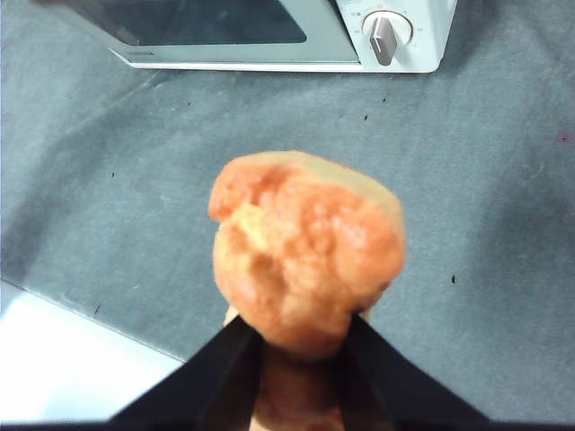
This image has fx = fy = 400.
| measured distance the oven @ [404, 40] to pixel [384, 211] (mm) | 248 |
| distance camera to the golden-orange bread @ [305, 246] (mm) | 90 |
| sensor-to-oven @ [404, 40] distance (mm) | 299 |
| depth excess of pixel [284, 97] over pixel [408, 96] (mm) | 56 |
